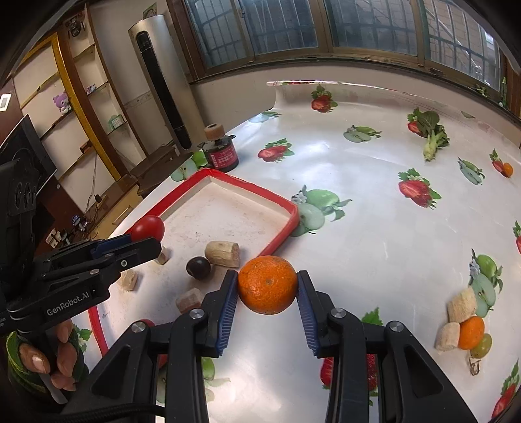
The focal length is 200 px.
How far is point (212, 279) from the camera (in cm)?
21.6
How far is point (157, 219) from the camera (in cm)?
16.7
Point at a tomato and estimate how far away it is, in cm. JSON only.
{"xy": [148, 228], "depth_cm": 15.8}
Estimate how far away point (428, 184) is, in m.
0.236
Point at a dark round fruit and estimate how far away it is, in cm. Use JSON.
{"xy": [198, 267], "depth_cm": 20.8}
